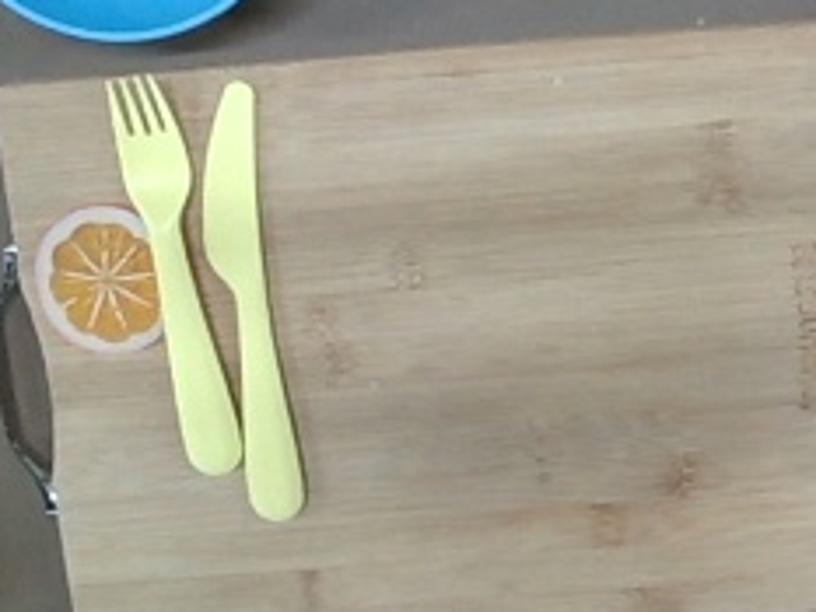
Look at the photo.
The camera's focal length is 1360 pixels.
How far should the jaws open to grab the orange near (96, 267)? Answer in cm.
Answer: 4.6 centimeters
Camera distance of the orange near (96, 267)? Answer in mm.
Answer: 520 millimeters
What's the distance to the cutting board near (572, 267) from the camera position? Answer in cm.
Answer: 52.4 centimeters
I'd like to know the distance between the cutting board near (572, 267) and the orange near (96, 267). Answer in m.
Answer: 0.183 meters
